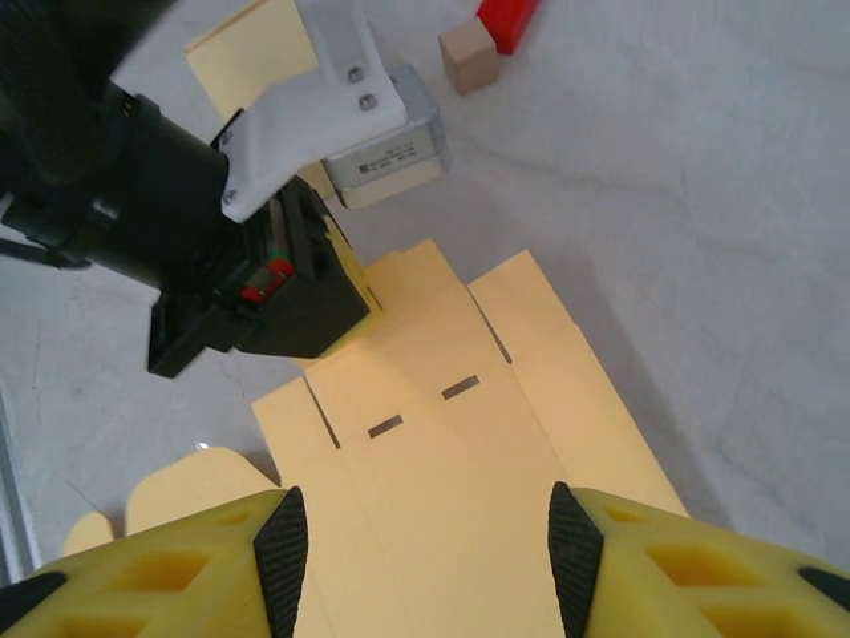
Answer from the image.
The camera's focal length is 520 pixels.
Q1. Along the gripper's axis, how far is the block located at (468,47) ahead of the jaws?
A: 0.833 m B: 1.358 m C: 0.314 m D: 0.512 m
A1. C

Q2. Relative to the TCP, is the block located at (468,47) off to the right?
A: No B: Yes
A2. B

